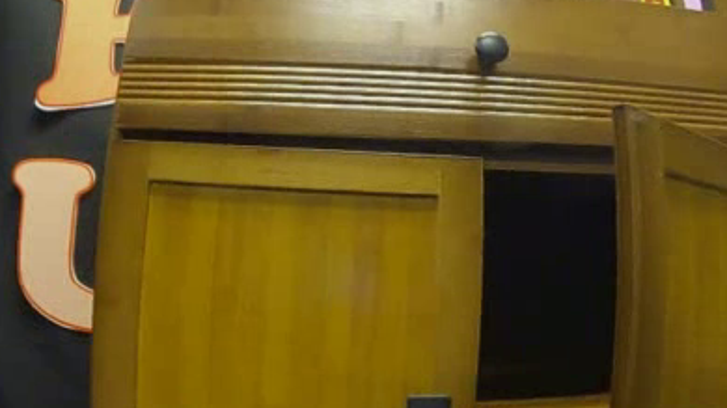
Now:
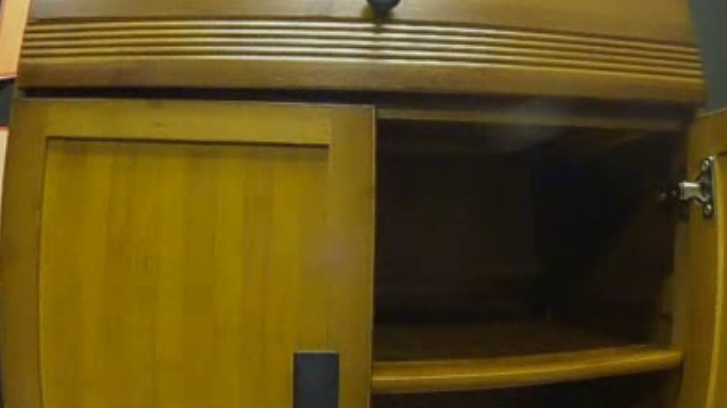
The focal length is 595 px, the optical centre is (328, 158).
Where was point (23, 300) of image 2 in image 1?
[120, 344]
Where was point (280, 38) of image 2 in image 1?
[388, 87]
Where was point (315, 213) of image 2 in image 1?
[424, 263]
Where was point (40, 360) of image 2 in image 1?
[135, 405]
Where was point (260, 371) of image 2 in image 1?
out of view
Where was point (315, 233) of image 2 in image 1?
[424, 282]
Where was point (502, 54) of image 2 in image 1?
[598, 107]
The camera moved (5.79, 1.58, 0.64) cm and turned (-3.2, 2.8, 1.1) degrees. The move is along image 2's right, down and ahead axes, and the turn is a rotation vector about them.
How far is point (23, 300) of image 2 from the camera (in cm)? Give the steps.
Match in image 1: (120, 344)
Lens distortion: too large to triangulate
Depth ≈ 38.8 cm
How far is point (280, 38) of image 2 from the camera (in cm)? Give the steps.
Match in image 1: (388, 87)
Lens distortion: too large to triangulate
Depth ≈ 42.9 cm
